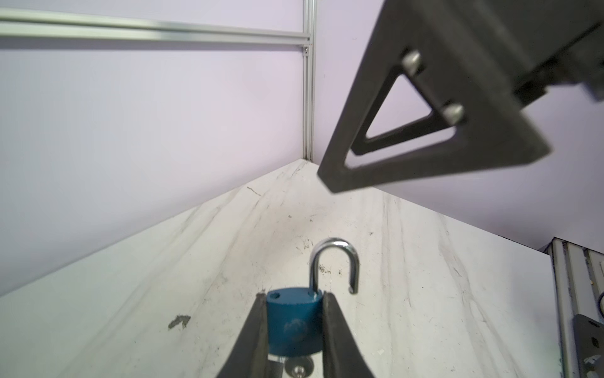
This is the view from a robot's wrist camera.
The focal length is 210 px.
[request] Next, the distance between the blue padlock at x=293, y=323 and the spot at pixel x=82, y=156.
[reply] roughly 0.544m
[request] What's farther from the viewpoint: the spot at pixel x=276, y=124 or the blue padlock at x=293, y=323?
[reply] the spot at pixel x=276, y=124
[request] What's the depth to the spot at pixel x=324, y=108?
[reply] roughly 0.778m
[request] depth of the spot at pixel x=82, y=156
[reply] roughly 0.418m
